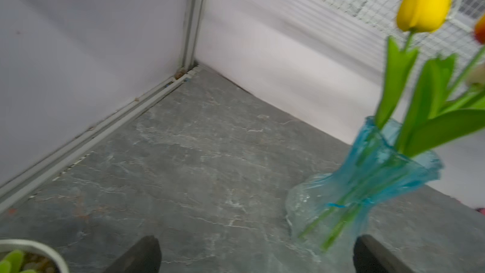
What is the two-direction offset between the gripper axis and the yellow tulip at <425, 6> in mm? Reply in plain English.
To point right at the yellow tulip at <425, 6>, I need to shift 136 millimetres to the right and 98 millimetres up.
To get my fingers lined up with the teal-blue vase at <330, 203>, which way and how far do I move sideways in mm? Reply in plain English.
With respect to the gripper tips, the lateral displacement of the teal-blue vase is 99 millimetres to the right.
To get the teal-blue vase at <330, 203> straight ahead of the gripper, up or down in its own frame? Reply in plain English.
To aim directly at the teal-blue vase at <330, 203>, the end effector must shift, in its own frame, down.
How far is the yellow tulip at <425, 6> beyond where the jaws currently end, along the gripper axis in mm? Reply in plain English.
The gripper's remaining advance to be level with the yellow tulip at <425, 6> is 123 millimetres.
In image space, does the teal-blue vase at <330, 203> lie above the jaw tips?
Yes.
